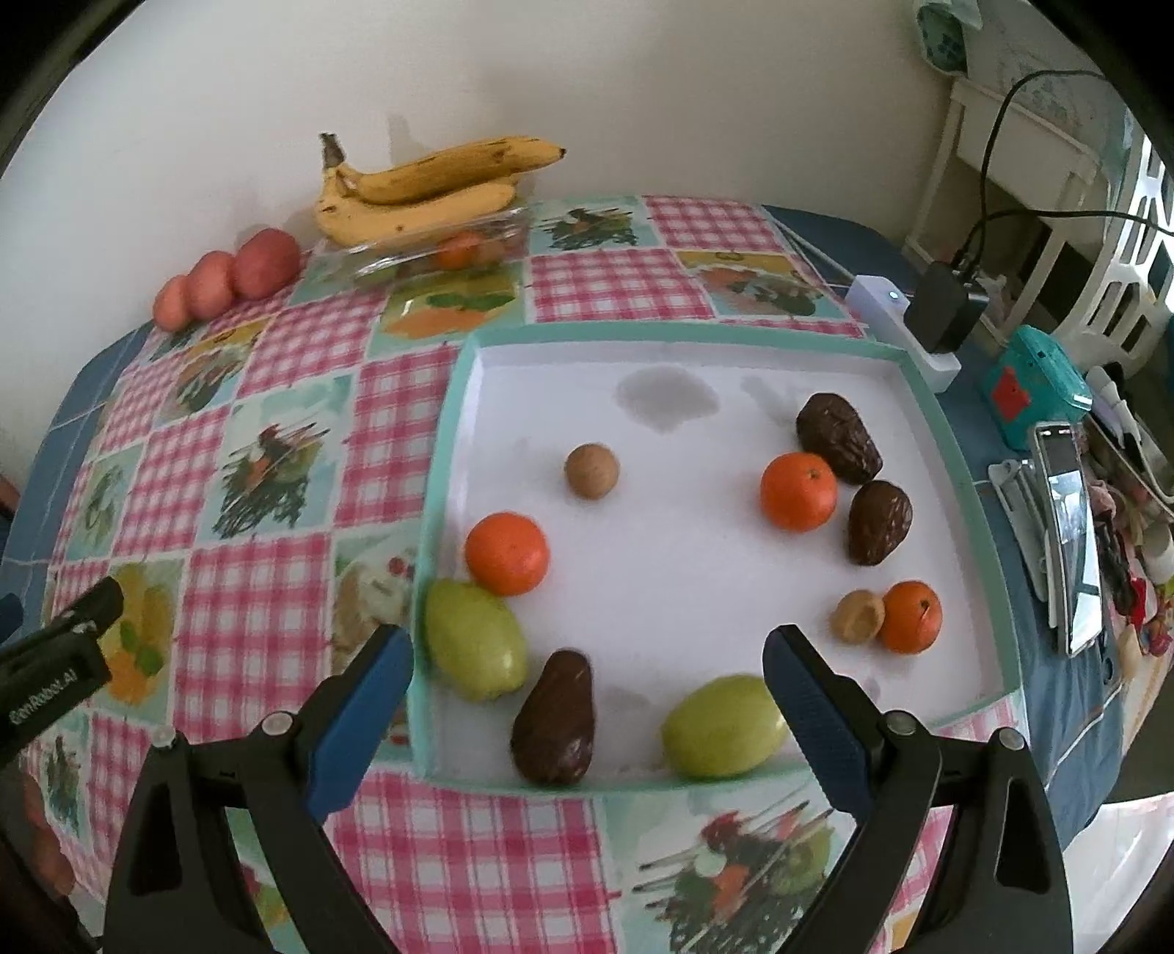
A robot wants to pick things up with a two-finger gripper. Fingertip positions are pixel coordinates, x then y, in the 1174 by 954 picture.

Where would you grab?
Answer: [[744, 465], [836, 541]]

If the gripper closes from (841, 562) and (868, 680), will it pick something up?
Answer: Yes

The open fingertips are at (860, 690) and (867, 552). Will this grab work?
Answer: No

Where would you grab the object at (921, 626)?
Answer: [[805, 647], [933, 580]]

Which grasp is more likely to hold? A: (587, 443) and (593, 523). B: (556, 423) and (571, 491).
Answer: A

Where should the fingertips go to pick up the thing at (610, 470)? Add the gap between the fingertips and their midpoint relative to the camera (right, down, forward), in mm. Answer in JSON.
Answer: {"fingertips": [[544, 482], [641, 480]], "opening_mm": 47, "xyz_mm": [4, -11, 216]}

